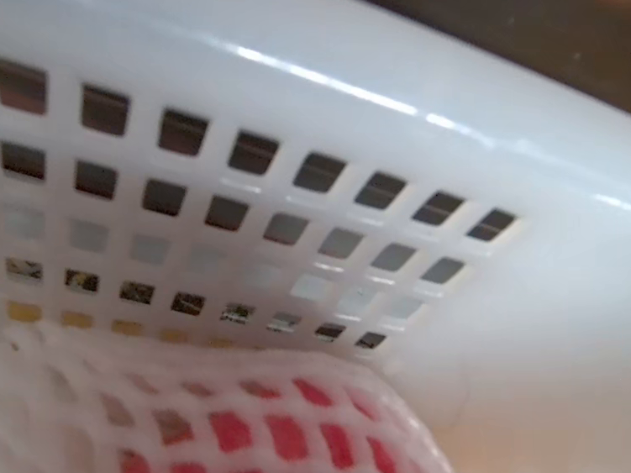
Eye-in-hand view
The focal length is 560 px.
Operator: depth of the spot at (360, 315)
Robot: 11.8 cm
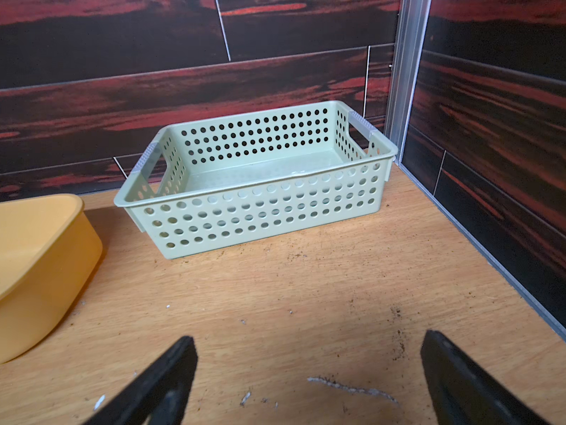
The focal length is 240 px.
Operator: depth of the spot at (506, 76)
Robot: 23.3 cm
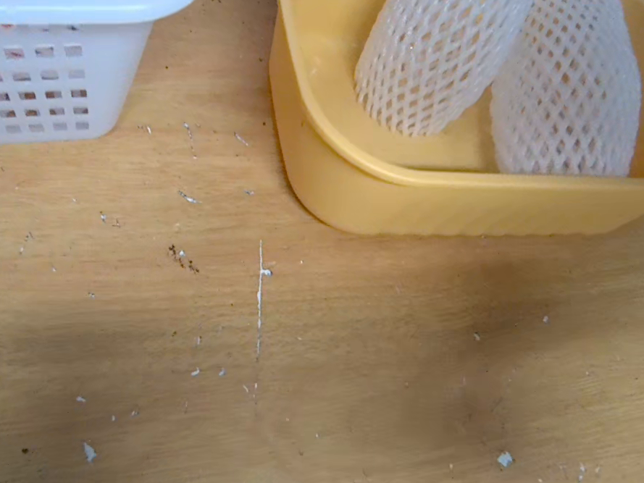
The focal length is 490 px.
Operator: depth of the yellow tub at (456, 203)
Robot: 24.6 cm
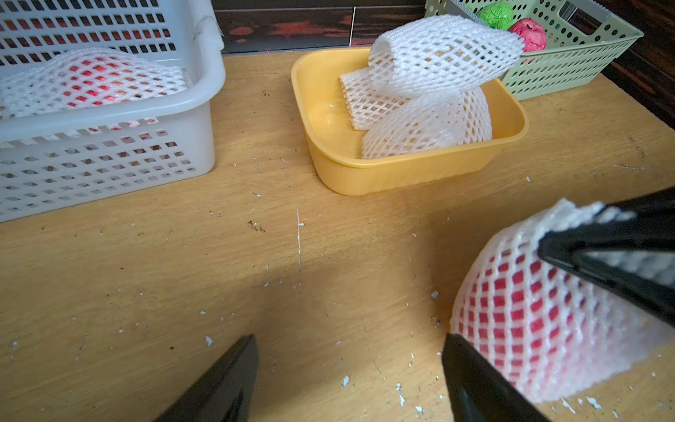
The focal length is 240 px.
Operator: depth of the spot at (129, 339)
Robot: 17.3 cm
